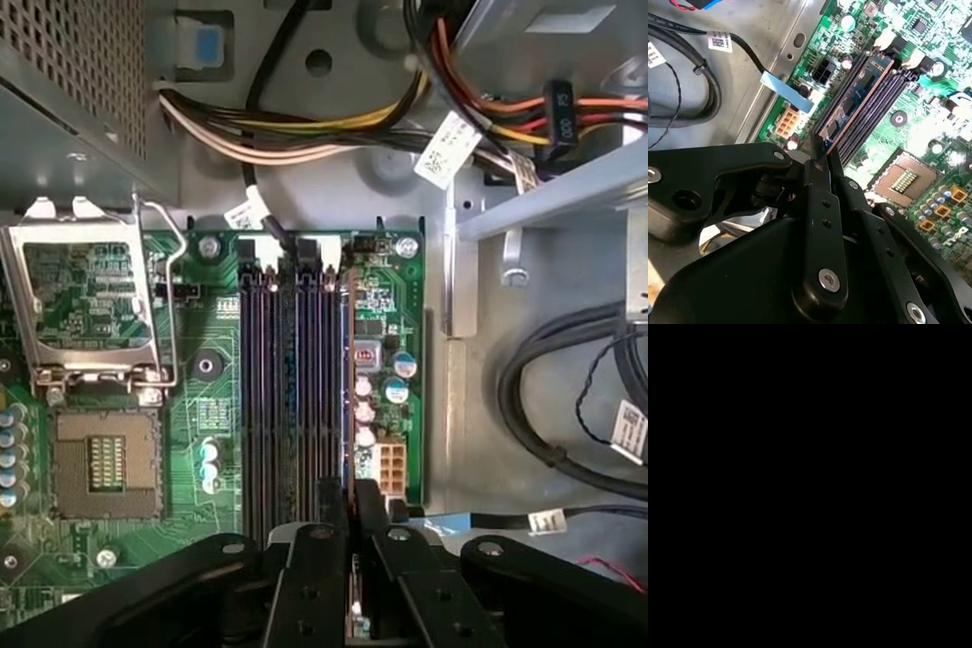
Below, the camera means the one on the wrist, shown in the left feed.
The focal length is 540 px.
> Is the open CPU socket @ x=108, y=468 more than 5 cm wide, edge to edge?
no
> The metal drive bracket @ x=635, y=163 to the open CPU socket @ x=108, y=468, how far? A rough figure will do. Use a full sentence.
Taking depth into account, the metal drive bracket @ x=635, y=163 and the open CPU socket @ x=108, y=468 are 19 cm apart.
